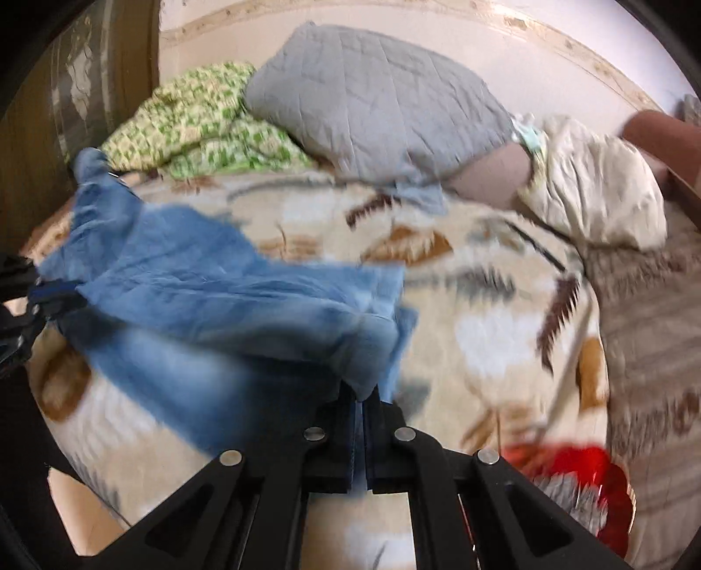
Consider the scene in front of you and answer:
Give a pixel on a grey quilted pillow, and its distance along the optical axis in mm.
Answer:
[373,96], 381 mm

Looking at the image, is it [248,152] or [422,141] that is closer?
[422,141]

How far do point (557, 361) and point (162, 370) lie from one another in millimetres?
390

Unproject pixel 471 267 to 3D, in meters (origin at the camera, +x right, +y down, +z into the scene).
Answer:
(0.155, -0.054, 0.335)

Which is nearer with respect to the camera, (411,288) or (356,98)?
(411,288)

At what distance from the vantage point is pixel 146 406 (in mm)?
161

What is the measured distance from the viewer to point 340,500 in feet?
0.484

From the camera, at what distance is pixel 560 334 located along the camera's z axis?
0.270m

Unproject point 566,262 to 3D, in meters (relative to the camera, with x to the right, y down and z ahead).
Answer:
(0.392, -0.083, 0.382)

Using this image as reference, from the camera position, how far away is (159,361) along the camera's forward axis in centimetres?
16.4

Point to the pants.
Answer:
[210, 285]

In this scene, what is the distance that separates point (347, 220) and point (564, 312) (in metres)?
0.341

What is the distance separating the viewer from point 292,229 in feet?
1.142

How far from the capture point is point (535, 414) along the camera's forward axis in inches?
7.80

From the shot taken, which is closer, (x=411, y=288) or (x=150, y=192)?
(x=411, y=288)

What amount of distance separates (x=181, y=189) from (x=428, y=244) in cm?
46.7

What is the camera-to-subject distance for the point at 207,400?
6.18 inches

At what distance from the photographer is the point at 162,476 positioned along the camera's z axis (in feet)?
0.432

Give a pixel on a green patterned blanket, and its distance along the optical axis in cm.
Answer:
(197, 122), 41.8 cm

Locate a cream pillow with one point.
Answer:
(596, 184)

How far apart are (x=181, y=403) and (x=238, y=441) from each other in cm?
5.5
